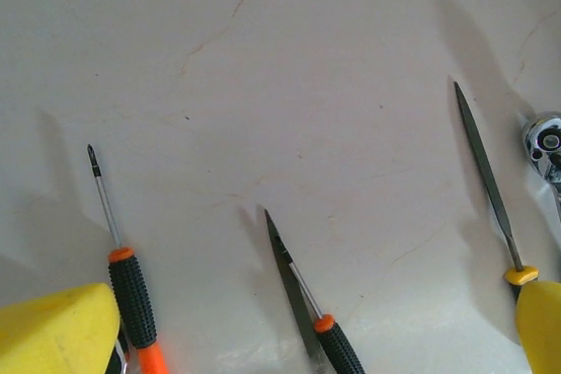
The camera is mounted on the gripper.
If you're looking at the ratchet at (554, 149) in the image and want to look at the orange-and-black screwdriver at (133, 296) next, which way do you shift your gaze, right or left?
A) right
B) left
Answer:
B
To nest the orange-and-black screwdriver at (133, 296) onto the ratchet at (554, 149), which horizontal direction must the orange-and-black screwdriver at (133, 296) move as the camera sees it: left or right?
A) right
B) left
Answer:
A
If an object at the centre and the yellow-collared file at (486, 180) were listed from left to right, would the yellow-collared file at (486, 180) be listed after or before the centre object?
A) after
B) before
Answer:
A
